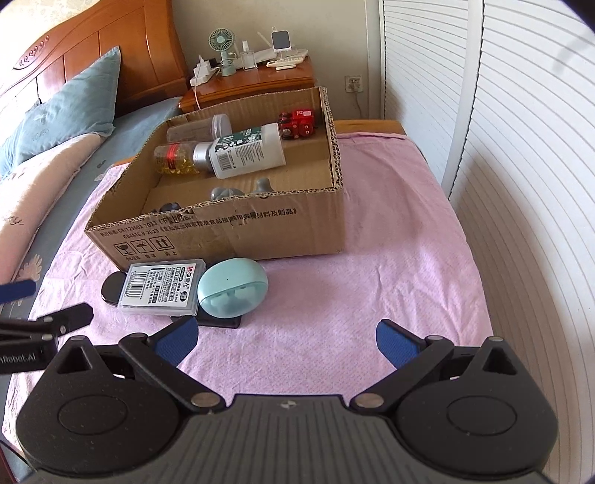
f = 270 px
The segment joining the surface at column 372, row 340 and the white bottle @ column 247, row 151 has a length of 23 centimeters.
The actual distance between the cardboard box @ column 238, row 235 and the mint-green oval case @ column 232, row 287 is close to 4 centimeters.
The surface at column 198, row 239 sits 24 centimeters from the camera.
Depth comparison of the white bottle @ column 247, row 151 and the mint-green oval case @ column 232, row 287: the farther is the white bottle.
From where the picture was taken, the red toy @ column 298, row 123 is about 35 centimeters away.
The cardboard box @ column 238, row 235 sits 23 centimeters from the camera.
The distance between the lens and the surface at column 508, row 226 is 37 centimeters.
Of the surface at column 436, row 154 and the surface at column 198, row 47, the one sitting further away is the surface at column 198, row 47.
